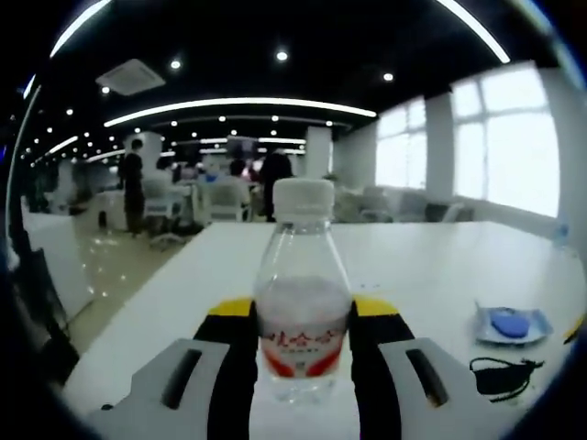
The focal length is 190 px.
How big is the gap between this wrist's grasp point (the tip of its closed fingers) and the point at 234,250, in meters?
0.469

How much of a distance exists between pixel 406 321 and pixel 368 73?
12.314 ft

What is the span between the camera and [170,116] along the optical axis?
3.795 m

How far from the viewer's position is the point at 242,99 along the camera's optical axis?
3.338 metres

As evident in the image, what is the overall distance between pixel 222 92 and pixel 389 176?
3.993 m

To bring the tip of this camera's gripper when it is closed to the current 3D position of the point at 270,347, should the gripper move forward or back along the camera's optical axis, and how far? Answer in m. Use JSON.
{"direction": "back", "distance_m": 0.039}

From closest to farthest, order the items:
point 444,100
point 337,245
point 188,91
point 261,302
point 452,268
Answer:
point 261,302, point 452,268, point 337,245, point 444,100, point 188,91

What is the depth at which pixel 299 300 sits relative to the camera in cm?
8.0

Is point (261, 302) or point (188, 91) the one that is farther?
point (188, 91)

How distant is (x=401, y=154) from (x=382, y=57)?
6.366 ft

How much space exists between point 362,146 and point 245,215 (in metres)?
3.998

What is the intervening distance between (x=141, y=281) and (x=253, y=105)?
452.5 centimetres

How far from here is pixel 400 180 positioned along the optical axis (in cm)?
345.8

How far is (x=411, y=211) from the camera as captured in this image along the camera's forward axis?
2246mm

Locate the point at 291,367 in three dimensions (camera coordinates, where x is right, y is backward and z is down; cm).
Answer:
(-0.5, -8.2, 8.3)

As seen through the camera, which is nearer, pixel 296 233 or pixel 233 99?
pixel 296 233

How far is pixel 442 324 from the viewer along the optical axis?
8.81 inches

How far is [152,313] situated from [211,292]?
0.417 feet

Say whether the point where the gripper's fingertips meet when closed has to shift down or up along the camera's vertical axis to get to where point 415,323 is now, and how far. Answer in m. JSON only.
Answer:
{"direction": "down", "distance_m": 0.130}

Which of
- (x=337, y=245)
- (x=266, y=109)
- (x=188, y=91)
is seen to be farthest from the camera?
(x=266, y=109)

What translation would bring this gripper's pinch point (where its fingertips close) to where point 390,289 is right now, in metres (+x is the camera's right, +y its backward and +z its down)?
(0.192, -0.238, 0.108)

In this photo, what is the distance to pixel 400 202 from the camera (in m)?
2.264

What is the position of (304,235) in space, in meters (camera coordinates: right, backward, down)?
(0.001, -0.089, 0.009)

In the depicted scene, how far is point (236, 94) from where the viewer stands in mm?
3467

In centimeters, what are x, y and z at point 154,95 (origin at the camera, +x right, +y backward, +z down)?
(-309.4, -264.1, -251.8)

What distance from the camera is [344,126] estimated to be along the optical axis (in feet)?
17.528

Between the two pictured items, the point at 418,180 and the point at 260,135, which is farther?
the point at 260,135
